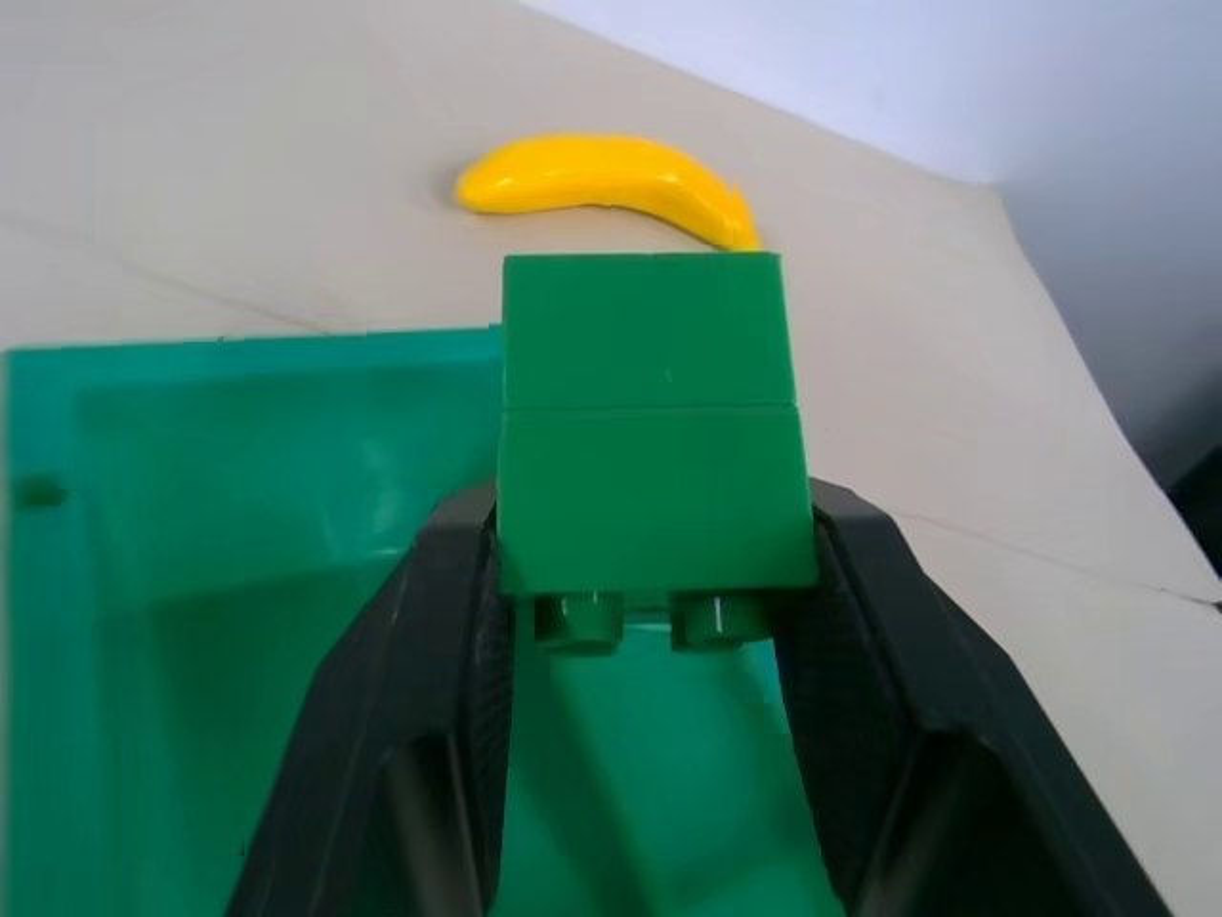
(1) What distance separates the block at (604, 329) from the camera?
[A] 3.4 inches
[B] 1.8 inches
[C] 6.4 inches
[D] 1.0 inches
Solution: A
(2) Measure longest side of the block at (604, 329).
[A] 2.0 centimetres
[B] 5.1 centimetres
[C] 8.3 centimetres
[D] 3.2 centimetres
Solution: D
